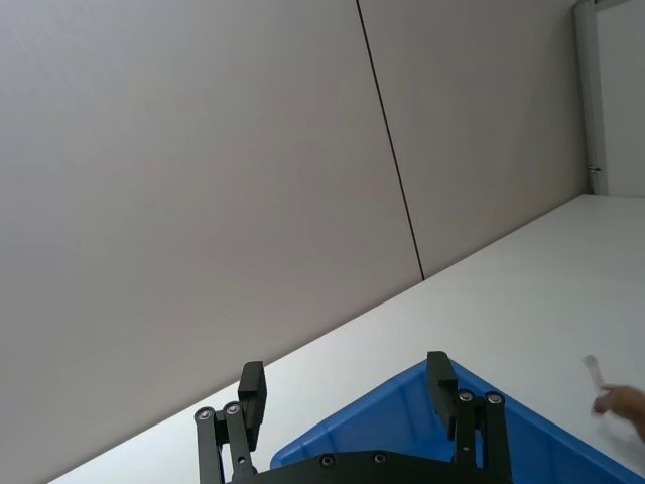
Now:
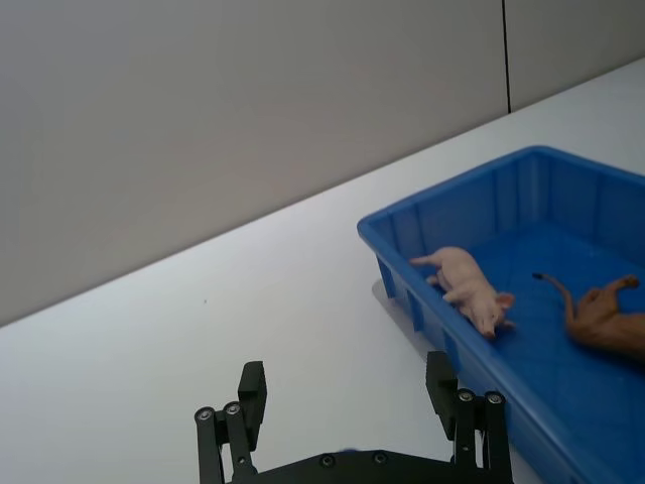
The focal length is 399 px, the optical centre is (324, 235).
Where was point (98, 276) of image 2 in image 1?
out of view
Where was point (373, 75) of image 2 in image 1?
[294, 259]
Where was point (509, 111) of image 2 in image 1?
[423, 277]
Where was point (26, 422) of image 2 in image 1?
out of view
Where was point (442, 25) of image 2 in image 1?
[354, 213]
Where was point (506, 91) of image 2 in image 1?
[418, 260]
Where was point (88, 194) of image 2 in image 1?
out of view
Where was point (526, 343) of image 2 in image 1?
out of view
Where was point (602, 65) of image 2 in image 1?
[495, 230]
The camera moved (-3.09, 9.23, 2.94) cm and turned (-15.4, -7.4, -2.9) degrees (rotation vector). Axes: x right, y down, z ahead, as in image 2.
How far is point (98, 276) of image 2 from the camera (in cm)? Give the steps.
Same point in image 1: out of view, so can't triangulate
Depth by eye ≈ 49.3 cm
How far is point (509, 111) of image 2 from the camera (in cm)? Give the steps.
Same point in image 1: (423, 277)
Lens distortion: small
Without the rotation = (423, 277) rotated by (15.4, 7.4, 2.9) degrees = (481, 175)
Parallax in y = 175 − 111 = 64 px
Pixels from centre = 175 − 235 = -60 px
Depth = (focal length × move down − pixels from centre × move ahead) ÷ parallax = (399 × 9.23 − (-60) × 2.94) ÷ 64 = (3682.77 − (-176.4)) ÷ 64 = 3859.17 ÷ 64 = 60.3 cm
